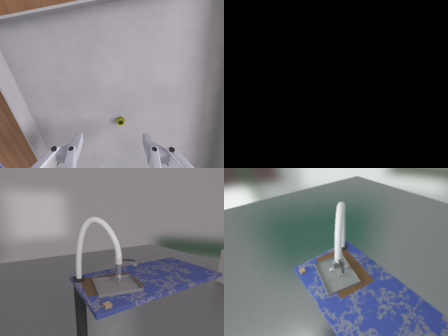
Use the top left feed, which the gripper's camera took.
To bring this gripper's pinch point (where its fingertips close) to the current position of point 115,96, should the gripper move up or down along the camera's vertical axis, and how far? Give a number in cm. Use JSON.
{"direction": "up", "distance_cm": 4.0}

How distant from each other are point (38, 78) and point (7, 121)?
0.282 ft

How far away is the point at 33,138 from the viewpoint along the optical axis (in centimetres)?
17.1

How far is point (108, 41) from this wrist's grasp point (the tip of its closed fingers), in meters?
0.100

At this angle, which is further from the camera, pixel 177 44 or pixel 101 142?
pixel 101 142

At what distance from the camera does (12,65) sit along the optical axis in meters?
0.148

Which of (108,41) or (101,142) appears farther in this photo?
(101,142)

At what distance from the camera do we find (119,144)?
19.0 centimetres

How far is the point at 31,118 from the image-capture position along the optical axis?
0.173m

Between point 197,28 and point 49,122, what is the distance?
20.4 centimetres

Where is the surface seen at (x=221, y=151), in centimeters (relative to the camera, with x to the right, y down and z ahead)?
(14.4, 8.8, 17.4)

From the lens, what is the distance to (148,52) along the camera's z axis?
0.460 ft

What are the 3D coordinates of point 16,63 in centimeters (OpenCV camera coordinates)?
(-10.5, -2.3, 14.7)

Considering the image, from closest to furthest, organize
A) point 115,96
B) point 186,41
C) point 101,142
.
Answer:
point 186,41, point 115,96, point 101,142

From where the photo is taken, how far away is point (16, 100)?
153mm

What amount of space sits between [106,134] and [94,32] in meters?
0.132

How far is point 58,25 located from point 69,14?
1.5cm

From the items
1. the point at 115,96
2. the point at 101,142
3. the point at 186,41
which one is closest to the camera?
the point at 186,41

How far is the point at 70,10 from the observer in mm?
126

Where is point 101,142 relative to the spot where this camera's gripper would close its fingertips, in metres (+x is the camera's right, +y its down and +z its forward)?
(-0.016, 0.027, 0.050)

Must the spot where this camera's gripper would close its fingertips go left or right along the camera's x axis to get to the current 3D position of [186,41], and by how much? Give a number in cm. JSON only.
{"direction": "right", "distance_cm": 7.4}

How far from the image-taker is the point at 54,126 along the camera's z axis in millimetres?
180

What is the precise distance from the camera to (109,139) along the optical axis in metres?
0.187

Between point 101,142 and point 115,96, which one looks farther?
point 101,142

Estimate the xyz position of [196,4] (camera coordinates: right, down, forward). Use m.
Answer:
(0.078, -0.073, 0.123)

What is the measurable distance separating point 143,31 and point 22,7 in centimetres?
12.0

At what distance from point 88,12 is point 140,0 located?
49 mm
